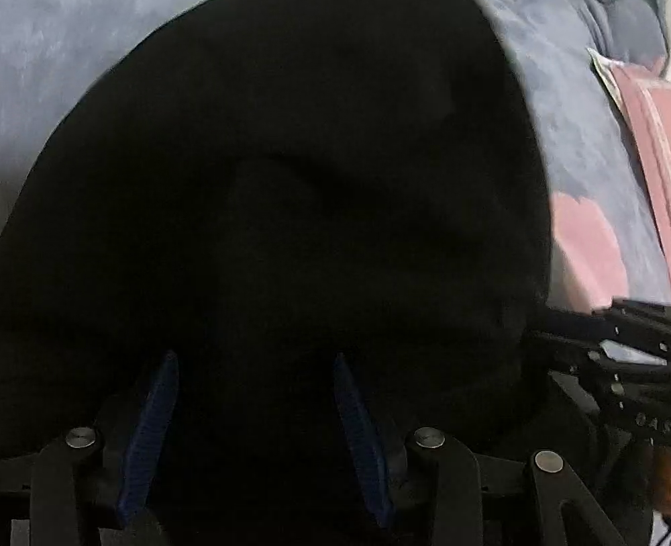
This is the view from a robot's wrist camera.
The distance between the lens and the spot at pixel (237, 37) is 11.1 cm.
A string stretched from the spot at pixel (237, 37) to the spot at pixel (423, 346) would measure 11.4 cm.
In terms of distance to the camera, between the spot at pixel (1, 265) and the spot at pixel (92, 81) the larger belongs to the spot at pixel (92, 81).
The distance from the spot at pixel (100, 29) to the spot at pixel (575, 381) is 26.5 cm.
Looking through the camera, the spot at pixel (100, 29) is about 12.2 cm away.
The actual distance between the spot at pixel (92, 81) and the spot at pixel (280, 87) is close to 7.1 cm.
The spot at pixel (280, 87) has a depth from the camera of 11.4 cm.
